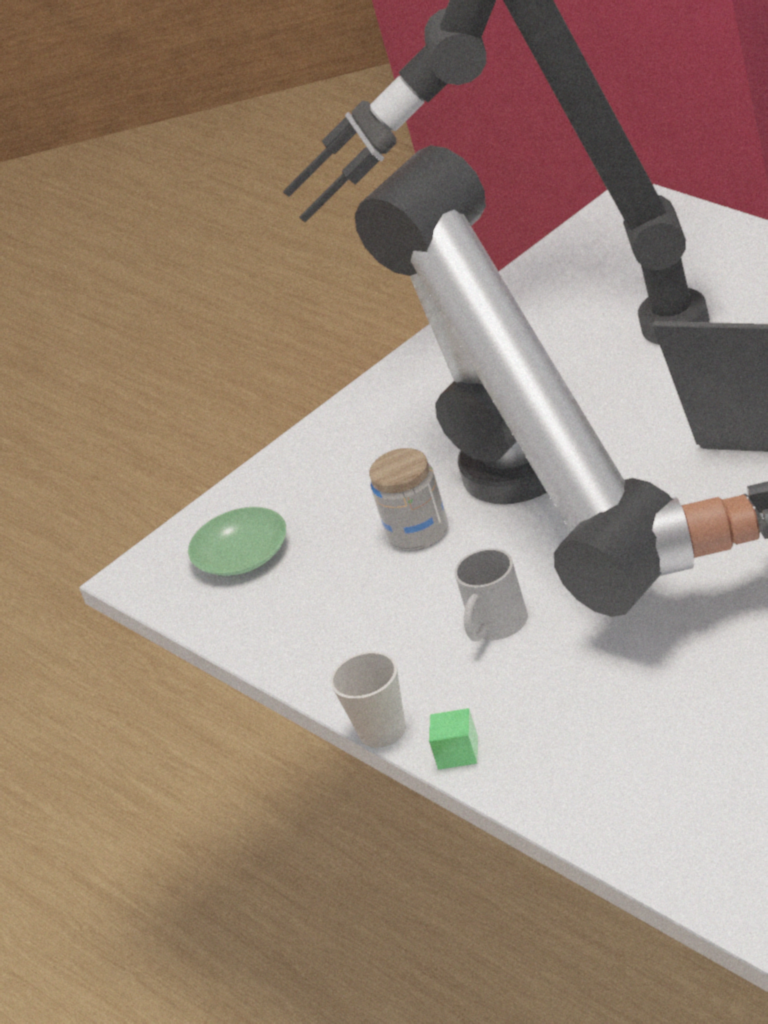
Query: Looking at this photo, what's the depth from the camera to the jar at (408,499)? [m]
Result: 3.23
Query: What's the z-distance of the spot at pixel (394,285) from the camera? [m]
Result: 5.06
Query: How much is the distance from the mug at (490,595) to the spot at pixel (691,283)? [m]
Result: 0.69
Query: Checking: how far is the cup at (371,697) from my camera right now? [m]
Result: 2.97
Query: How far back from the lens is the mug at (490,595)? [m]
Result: 3.08
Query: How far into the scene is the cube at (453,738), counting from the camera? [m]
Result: 2.94
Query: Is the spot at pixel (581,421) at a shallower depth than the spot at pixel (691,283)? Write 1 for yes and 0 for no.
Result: 1
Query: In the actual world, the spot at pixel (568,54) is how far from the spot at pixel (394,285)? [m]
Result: 1.83
